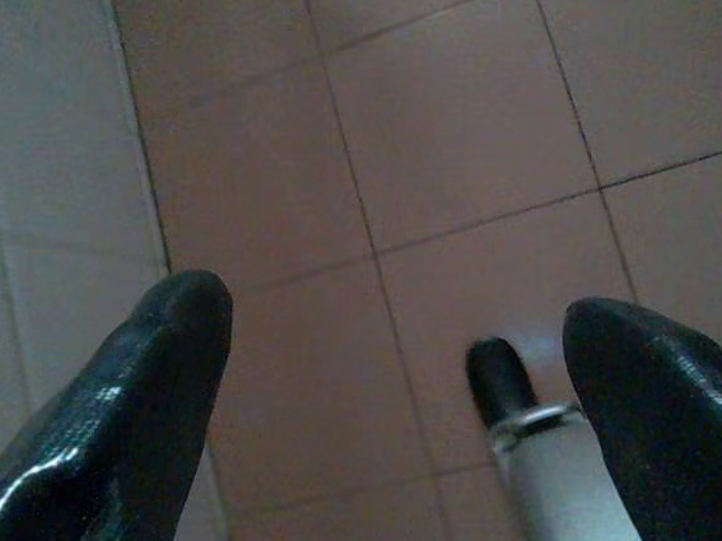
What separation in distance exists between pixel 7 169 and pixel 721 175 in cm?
80.3

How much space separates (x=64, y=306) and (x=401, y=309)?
0.398 m

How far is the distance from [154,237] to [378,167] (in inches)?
13.23

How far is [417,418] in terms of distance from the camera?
685 mm

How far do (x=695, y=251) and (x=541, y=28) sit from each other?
1.137 feet

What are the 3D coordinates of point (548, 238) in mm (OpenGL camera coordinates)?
(240, 41, -662)

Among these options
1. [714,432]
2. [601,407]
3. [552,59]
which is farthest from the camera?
[552,59]

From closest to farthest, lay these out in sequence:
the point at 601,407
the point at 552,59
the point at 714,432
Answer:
1. the point at 714,432
2. the point at 601,407
3. the point at 552,59

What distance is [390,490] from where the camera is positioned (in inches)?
26.94

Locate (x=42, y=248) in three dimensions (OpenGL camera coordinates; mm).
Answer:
(-333, 23, -544)

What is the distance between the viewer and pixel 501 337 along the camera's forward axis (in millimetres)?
669

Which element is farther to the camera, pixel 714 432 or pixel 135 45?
pixel 135 45

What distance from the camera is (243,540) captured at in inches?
28.44

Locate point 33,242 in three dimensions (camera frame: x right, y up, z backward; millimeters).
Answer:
(-337, 29, -535)

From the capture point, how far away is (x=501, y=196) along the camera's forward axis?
679mm

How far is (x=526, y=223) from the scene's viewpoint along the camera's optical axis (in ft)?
2.196

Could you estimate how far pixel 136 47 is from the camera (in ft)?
2.714

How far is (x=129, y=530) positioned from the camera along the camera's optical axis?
0.206 ft

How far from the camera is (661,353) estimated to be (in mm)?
72

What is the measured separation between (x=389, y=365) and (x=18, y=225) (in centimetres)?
45.5

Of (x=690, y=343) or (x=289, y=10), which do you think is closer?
(x=690, y=343)

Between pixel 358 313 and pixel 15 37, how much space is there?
51.8cm
